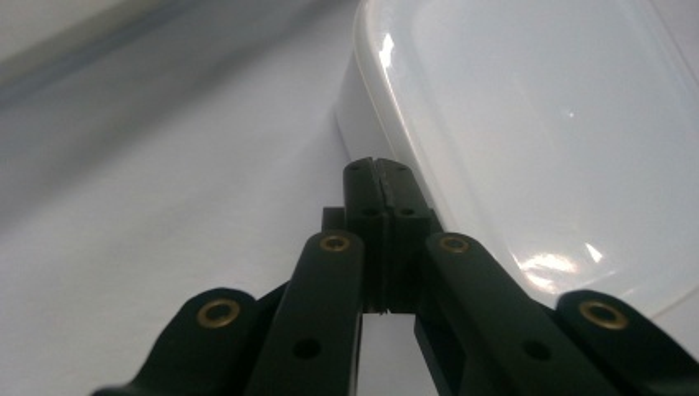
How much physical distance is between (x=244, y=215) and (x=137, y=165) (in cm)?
4.5

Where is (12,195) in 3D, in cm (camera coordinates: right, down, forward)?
(-12.0, -0.1, 12.6)

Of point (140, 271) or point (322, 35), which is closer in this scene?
point (140, 271)

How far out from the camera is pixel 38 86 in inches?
5.31

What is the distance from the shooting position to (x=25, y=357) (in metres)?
0.117

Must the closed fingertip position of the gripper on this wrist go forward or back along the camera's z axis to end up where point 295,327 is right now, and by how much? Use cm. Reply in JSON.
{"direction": "back", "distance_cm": 5.2}

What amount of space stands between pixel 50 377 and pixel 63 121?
3.56 inches

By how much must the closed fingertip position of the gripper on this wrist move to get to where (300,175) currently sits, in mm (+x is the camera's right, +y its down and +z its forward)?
(-25, -5, 43)

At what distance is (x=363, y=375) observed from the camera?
0.452 ft

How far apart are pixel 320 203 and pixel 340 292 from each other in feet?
0.291

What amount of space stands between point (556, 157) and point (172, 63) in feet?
0.603

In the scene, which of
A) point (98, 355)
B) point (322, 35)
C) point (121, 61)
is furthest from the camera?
point (322, 35)

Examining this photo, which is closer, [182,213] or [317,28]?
[182,213]

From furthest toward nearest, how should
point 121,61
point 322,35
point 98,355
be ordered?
point 322,35 > point 121,61 > point 98,355

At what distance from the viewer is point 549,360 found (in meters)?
0.050

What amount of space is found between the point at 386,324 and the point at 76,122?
0.470 feet

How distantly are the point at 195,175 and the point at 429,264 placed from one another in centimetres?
10.4

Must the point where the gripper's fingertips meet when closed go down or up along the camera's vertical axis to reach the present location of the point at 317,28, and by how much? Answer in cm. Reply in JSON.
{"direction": "up", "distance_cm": 7.4}

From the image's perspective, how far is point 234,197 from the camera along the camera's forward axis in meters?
0.142

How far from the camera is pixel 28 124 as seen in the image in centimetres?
13.2

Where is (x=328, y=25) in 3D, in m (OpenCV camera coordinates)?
(-0.010, -0.081, 0.168)

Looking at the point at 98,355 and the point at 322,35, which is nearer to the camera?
the point at 98,355

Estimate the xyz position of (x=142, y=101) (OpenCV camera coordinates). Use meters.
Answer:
(-0.083, -0.039, 0.142)

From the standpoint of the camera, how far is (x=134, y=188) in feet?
0.442

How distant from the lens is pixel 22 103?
13.3 centimetres

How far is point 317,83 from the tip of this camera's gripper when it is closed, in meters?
0.074

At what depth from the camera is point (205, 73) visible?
0.493 ft
